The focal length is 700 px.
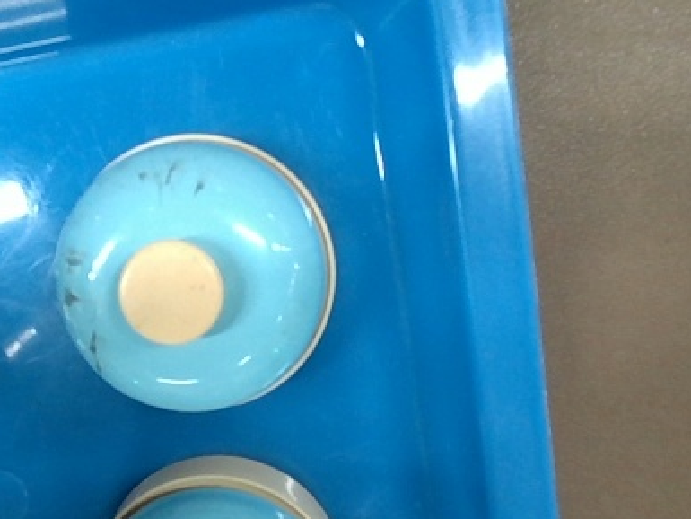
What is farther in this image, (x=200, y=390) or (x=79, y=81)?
(x=79, y=81)

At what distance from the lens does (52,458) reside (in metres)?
0.174

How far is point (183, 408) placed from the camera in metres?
0.147

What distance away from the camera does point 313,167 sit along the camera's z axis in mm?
170

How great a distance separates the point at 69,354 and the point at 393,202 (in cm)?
9.1

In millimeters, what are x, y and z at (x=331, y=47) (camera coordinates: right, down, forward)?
(-4, -49, 168)

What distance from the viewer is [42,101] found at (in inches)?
6.58

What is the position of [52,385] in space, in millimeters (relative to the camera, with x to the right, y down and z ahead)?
(-76, 33, 173)

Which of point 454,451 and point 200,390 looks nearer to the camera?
point 200,390

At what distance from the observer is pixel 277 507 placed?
16.0cm

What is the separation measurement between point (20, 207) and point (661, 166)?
15.7cm

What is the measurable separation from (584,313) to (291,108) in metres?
0.088

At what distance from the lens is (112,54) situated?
167 millimetres

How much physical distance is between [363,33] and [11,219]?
97 mm

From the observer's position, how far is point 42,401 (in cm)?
17.3

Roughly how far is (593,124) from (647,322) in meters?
0.050

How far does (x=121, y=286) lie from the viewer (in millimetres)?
129

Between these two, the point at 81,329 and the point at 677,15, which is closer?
the point at 81,329

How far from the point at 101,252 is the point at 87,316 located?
1.4 centimetres

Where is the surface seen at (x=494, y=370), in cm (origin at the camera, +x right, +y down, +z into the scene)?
(3.1, 2.3, 14.6)

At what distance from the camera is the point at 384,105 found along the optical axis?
16.8 cm
